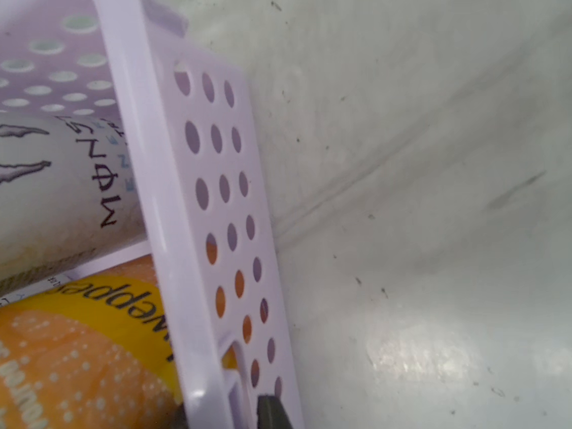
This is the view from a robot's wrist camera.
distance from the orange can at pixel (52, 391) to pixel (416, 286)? around 11.7 cm
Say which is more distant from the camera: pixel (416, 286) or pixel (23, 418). pixel (416, 286)
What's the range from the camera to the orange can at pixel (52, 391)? around 6.6 cm
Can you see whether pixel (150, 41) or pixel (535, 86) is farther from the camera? pixel (535, 86)
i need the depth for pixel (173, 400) around 8.3 cm
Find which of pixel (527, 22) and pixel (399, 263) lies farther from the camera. pixel (399, 263)
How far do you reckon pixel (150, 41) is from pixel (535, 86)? around 10.8 cm
